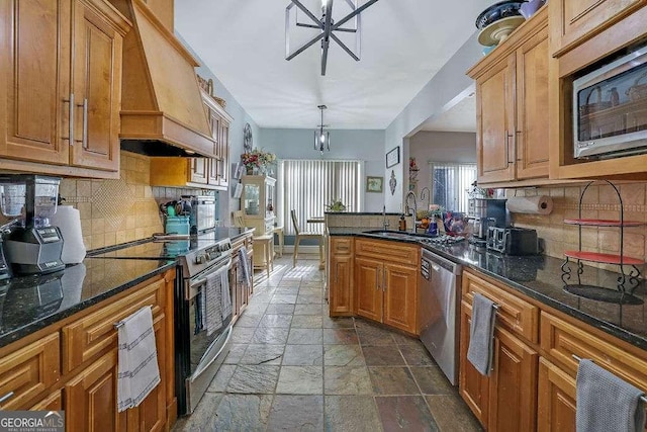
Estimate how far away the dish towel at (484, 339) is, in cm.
160.4
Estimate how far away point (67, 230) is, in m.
1.672
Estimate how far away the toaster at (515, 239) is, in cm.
210.9
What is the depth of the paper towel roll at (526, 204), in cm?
211.4
